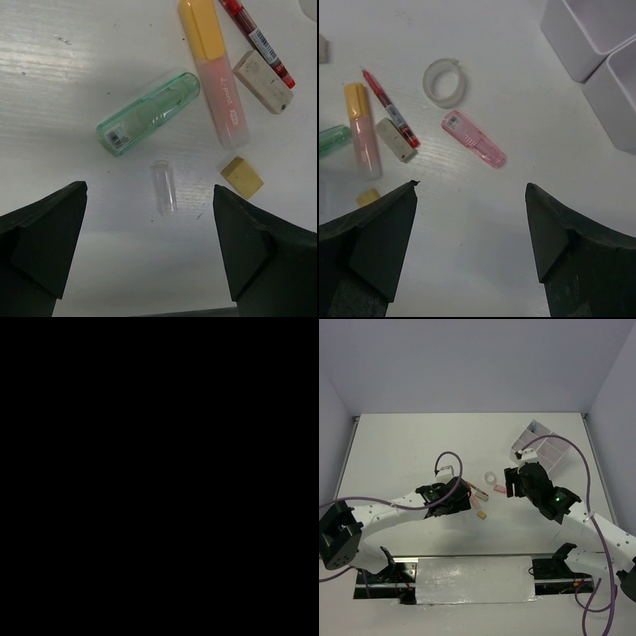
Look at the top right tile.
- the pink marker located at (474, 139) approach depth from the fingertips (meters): 0.13
